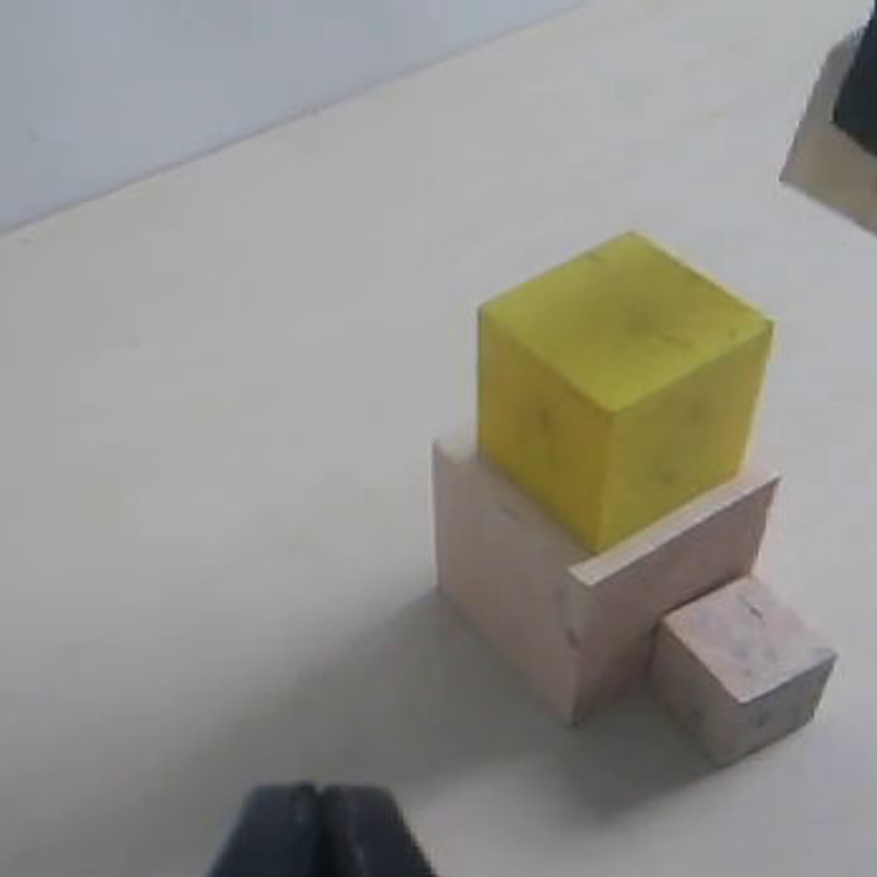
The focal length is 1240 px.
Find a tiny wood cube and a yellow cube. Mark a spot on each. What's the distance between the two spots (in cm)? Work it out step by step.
Tiny wood cube: at (739, 674), depth ≈ 39.6 cm
Yellow cube: at (621, 366), depth ≈ 33.9 cm
Gap in the image plane ≈ 10.3 cm
Depth gap = 39.6 - 33.9 = 5.7 cm
Distance = √(gap in the image plane² + depth gap²) = √(10.3² + 5.7²) = 11.8 cm
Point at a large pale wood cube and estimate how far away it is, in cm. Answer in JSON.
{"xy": [570, 616], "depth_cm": 38.9}
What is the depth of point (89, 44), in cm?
61.0
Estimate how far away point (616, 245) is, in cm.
36.8
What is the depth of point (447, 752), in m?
0.431
